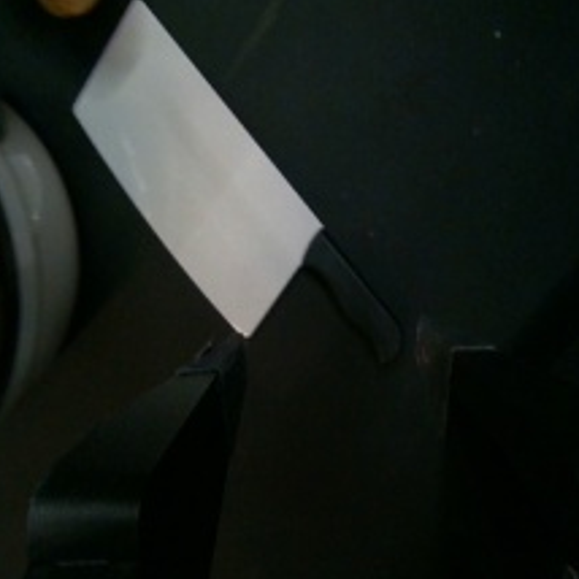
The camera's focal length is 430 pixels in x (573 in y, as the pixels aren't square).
Seen from the camera, the white blade located at (206, 182) lies at a depth of 7.8 inches.
The point at (144, 12) appears at a camera distance of 7.6 inches.
From the lens, the point at (225, 250) is about 7.9 inches away.
From the lens, the black handle located at (355, 298) is about 7.9 inches away.
In camera coordinates, the point at (399, 77) has a depth of 7.5 inches.
The point at (123, 193) sits 8.0 inches from the camera.
The scene depth at the point at (401, 485) is 8.3 inches.
The point at (144, 12) and the white blade located at (206, 182) sit about 2.5 inches from each other.
